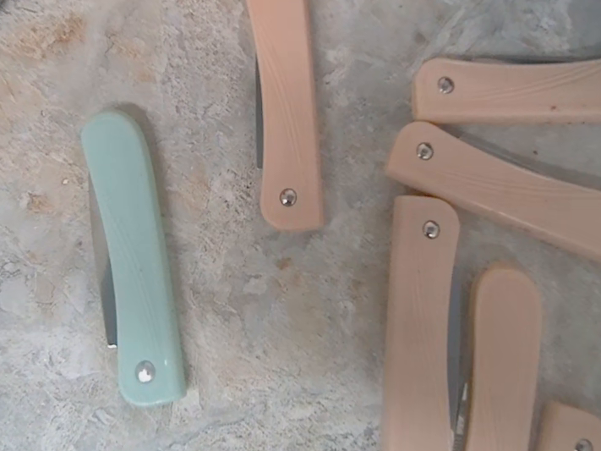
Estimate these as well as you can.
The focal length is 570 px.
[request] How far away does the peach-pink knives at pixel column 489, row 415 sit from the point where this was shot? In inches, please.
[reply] Roughly 7.8 inches.
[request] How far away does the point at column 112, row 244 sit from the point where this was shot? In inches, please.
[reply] Roughly 7.8 inches.
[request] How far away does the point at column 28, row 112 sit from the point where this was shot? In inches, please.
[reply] Roughly 8.3 inches.
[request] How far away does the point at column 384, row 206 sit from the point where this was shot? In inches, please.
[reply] Roughly 8.4 inches.
